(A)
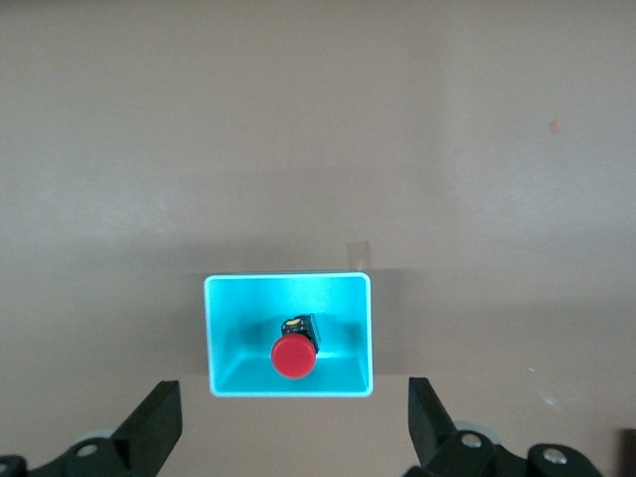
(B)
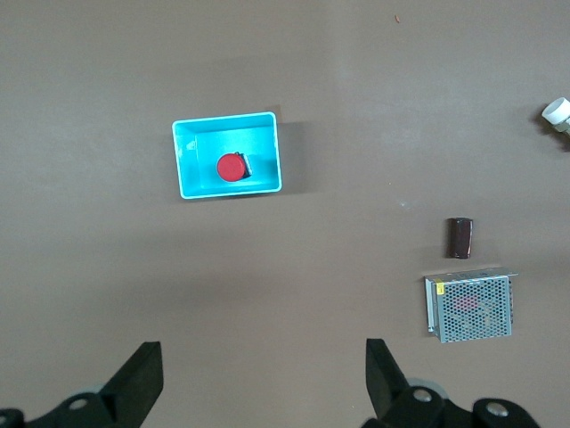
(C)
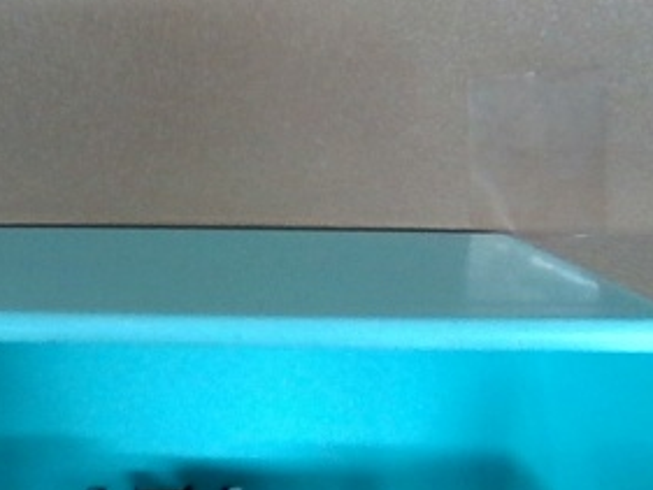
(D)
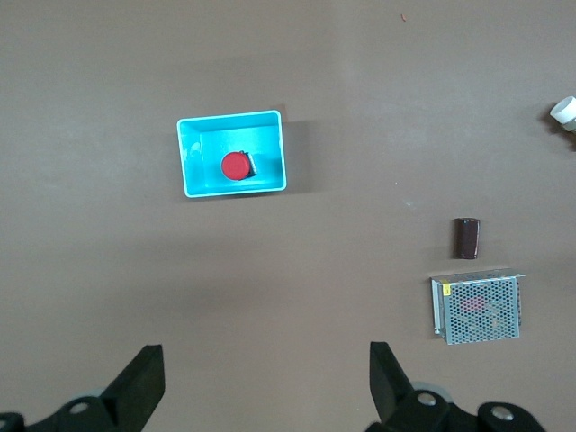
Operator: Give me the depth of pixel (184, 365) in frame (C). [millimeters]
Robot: 173 mm
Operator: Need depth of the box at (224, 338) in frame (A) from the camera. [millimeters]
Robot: 366 mm
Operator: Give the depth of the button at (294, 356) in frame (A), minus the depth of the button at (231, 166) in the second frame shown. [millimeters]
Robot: -146 mm
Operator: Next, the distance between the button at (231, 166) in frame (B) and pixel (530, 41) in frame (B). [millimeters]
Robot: 477 mm
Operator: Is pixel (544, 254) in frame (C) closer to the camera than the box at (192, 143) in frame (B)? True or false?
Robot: true
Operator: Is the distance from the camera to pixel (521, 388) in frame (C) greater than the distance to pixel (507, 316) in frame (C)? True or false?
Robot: true
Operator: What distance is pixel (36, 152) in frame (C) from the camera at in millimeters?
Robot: 162 mm
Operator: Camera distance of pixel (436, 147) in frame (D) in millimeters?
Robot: 533 mm
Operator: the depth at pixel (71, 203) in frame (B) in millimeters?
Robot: 568 mm
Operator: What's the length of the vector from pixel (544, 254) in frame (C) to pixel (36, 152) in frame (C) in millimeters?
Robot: 92 mm
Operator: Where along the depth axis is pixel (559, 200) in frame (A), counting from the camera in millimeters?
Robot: 377 mm
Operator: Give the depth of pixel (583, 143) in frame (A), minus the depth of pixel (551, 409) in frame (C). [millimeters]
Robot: 208 mm
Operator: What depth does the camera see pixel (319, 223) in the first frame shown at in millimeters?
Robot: 394 mm
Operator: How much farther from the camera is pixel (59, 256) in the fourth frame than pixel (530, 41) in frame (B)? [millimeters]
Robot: 80 mm
